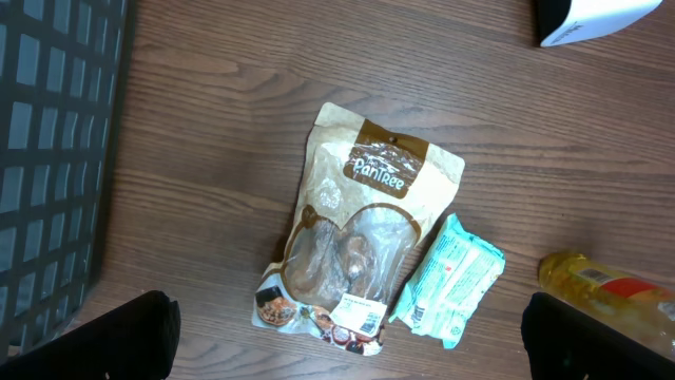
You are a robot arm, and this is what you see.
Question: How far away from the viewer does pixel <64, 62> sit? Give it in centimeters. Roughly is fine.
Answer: about 22 cm

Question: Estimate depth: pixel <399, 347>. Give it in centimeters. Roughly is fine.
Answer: about 37 cm

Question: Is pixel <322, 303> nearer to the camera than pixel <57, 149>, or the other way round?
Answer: pixel <57, 149>

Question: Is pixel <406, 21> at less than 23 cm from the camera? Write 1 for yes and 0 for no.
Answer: 0

